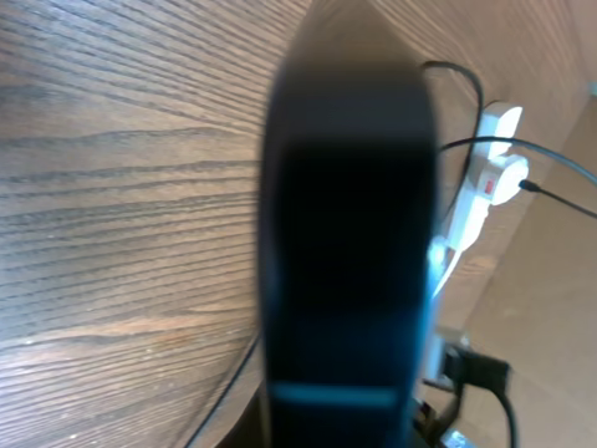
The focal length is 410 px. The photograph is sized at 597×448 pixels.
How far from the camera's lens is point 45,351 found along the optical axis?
20.9cm

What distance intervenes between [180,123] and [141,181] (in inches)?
1.37

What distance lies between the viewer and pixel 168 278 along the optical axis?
0.244m

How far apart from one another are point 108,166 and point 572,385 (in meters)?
0.987

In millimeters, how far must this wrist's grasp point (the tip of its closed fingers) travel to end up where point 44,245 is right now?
148

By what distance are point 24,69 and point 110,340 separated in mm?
151

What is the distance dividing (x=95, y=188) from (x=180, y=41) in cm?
7.8

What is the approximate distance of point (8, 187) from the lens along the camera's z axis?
0.164 metres

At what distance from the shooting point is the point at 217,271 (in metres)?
0.271

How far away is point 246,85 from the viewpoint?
221 mm

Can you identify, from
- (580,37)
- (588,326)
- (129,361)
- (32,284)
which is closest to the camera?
(32,284)

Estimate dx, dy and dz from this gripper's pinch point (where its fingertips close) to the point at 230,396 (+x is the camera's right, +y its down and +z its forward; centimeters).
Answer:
(-6.1, 11.8, 26.2)

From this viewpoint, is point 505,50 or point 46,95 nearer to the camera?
point 46,95

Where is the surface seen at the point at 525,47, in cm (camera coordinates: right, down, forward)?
(26.4, -20.4, 46.0)

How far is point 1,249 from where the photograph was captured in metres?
0.173

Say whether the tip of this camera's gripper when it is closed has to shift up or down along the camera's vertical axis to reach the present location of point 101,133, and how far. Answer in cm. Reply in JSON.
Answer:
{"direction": "up", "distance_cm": 7.4}

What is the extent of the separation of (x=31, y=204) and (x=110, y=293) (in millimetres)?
67

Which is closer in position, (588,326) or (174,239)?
(174,239)

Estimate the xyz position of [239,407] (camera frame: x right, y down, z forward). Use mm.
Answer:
(-55, 171, 377)

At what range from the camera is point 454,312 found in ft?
2.752

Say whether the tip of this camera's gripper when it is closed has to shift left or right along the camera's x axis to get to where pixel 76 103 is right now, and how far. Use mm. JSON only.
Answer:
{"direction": "left", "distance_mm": 92}

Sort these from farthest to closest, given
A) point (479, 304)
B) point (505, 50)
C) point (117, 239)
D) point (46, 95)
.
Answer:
point (479, 304), point (505, 50), point (117, 239), point (46, 95)

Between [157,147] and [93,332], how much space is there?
4.32 inches

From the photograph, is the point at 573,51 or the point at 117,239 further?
the point at 573,51

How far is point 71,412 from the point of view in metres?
0.240

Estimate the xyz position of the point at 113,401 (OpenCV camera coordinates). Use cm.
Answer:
(-11.9, 11.4, 26.0)

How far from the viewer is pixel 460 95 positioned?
40.0 cm
